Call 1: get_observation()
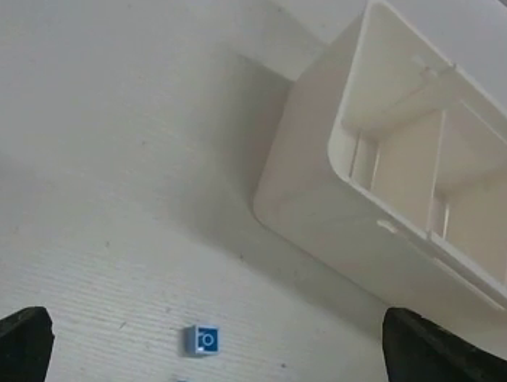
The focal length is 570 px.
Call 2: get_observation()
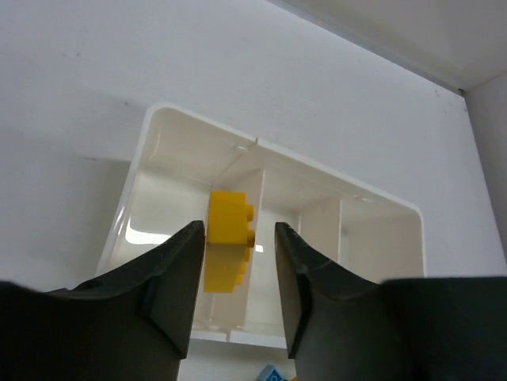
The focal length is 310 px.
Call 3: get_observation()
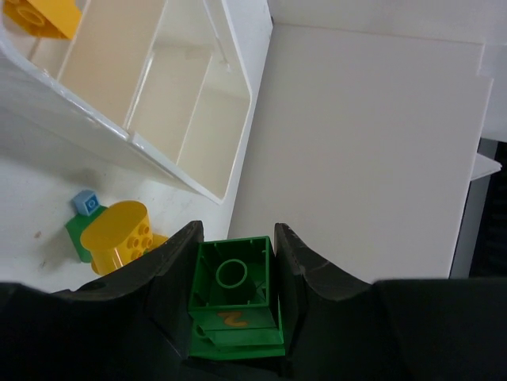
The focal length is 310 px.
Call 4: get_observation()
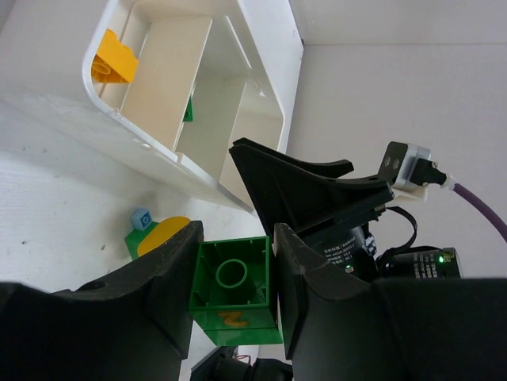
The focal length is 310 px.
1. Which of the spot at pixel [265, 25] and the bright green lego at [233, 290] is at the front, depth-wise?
bright green lego at [233, 290]
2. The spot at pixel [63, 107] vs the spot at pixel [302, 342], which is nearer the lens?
spot at pixel [302, 342]
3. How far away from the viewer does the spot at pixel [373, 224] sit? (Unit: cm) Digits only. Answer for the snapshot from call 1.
32.7
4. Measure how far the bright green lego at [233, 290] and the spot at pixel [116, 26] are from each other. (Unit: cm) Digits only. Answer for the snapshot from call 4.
23.3
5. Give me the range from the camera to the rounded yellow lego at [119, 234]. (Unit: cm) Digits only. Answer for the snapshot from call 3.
24.9
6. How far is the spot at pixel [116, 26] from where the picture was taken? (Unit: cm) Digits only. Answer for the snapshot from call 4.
24.4
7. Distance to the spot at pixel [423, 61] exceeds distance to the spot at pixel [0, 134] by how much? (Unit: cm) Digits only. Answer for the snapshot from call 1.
10.0
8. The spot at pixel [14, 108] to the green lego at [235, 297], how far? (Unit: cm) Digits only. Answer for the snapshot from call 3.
17.4
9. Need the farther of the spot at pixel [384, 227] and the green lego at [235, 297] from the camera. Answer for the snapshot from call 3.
spot at pixel [384, 227]
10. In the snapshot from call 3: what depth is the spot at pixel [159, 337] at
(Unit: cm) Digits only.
7.7
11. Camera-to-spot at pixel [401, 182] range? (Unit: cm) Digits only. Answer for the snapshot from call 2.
47.1
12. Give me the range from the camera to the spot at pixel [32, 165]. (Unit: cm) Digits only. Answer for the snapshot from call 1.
30.2
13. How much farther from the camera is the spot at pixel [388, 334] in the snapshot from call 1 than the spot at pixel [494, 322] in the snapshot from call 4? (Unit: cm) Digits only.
11.1
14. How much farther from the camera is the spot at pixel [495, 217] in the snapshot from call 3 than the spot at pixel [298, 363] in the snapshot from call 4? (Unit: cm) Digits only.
350.7
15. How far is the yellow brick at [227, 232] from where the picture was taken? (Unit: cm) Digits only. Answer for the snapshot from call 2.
13.6
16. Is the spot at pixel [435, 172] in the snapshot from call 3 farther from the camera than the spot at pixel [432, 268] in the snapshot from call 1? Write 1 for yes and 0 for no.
1
